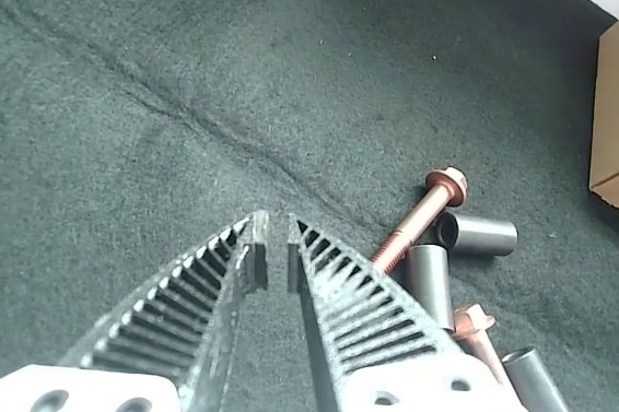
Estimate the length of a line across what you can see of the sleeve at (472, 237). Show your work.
True span ≈ 3.7 cm
Edges: (430, 230), (517, 245)
Span in the image = √((517 − 430)² + (245 − 230)²) = 88 px
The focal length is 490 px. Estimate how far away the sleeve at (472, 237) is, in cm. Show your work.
Distance = focal length × true span ÷ span in the image = 490 × 3.7 ÷ 88 = 20.6 cm
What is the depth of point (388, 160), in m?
0.23
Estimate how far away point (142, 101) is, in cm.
19.0
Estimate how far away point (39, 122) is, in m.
0.17
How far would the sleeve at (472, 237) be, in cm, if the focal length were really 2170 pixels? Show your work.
Distance = focal length × true span ÷ span in the image = 2170 × 3.7 ÷ 88 = 91.2 cm
